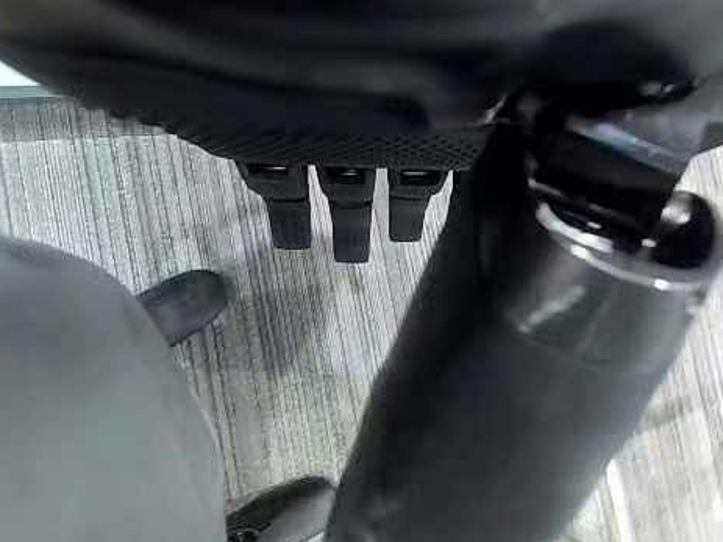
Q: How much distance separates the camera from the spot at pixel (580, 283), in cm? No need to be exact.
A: 6cm
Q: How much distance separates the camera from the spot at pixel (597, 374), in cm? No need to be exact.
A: 6cm
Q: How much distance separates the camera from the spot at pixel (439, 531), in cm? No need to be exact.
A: 8cm
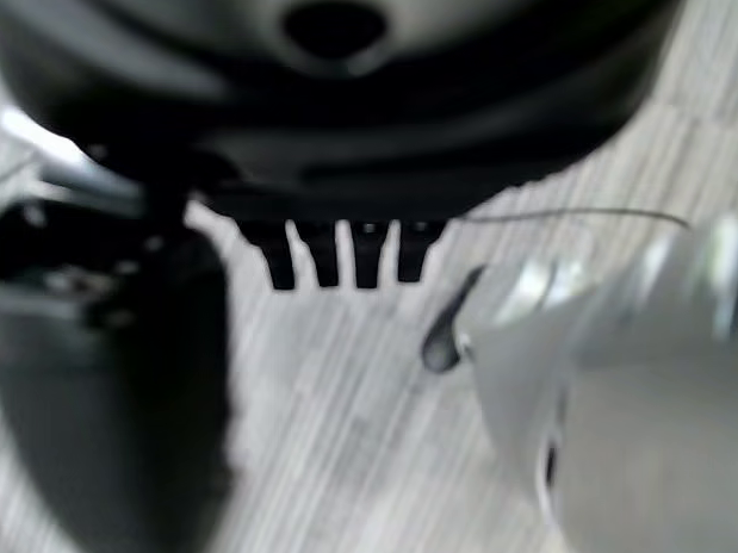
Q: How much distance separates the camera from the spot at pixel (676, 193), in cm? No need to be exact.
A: 60cm
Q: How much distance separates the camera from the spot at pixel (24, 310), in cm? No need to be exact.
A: 10cm
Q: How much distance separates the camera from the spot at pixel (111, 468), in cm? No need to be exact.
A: 12cm
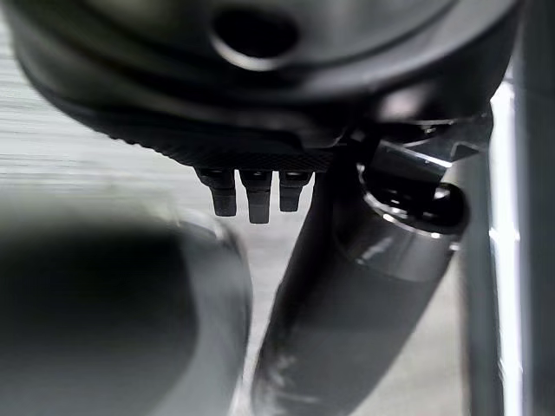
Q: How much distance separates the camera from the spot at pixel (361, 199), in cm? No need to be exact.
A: 7cm
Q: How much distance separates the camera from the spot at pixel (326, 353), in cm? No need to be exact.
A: 9cm
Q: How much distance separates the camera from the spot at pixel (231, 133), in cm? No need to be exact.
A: 7cm
